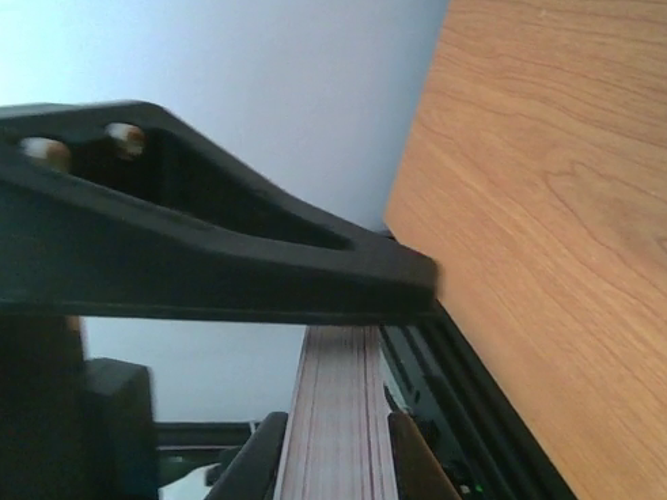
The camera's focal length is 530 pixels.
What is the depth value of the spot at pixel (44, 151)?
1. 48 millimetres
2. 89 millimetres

2

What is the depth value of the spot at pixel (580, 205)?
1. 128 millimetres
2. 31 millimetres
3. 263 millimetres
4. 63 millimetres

3

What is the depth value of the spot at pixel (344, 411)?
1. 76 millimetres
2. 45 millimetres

1

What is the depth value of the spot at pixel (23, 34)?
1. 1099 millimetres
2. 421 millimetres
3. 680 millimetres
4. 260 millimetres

2

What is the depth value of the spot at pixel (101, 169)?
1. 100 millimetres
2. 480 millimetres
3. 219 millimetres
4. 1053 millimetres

1

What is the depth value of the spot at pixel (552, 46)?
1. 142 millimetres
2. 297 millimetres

2

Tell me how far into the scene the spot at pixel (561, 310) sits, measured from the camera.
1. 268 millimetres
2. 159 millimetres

1

